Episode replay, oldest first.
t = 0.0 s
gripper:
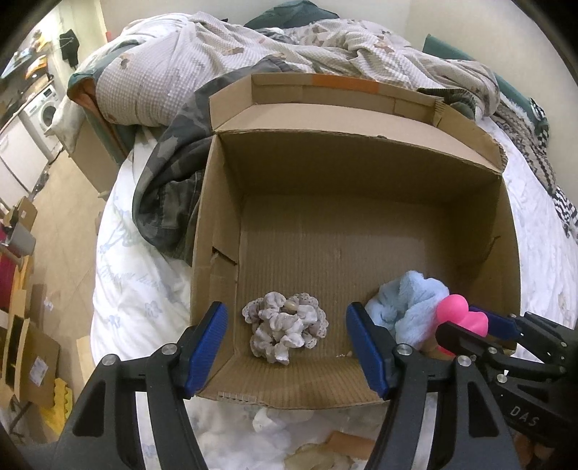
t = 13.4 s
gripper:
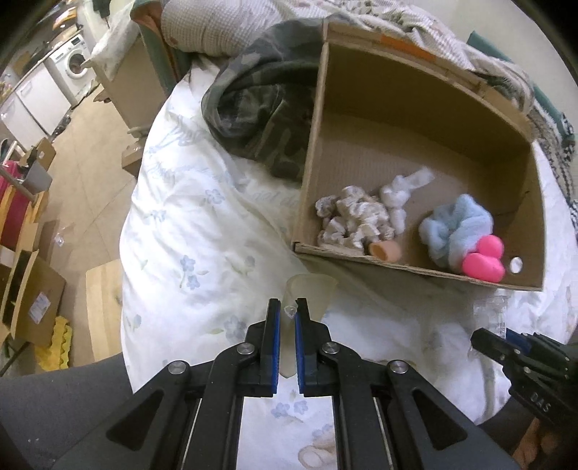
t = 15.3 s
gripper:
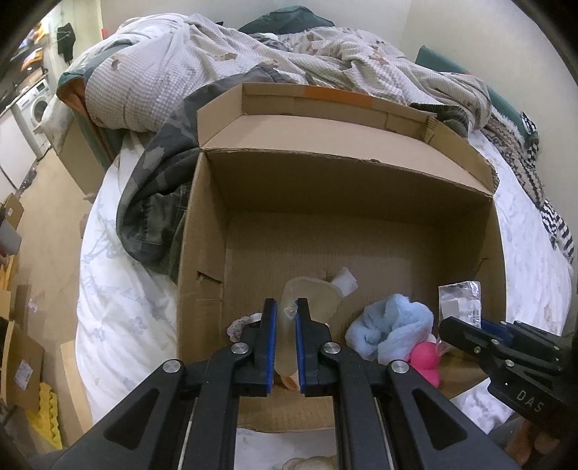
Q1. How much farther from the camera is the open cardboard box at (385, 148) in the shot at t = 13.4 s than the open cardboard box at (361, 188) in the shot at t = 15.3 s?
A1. 45mm

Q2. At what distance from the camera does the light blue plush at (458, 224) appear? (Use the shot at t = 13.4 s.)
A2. roughly 174mm

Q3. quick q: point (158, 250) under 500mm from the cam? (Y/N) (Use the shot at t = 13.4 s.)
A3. Y

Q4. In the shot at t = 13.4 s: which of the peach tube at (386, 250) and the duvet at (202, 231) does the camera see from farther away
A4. the duvet

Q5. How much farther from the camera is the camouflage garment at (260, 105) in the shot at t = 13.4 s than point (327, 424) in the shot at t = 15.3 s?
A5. 103mm

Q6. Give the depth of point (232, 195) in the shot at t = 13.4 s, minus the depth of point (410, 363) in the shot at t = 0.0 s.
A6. 152mm

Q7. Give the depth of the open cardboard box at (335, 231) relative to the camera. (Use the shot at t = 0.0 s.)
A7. roughly 231mm

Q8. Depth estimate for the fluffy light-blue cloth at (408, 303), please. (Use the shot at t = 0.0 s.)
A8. roughly 167mm

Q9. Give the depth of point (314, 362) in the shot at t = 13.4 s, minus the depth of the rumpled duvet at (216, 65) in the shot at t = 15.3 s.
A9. -224mm

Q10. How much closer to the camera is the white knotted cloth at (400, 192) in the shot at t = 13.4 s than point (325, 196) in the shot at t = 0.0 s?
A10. 48mm

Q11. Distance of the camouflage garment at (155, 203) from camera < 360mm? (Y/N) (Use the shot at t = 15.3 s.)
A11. Y

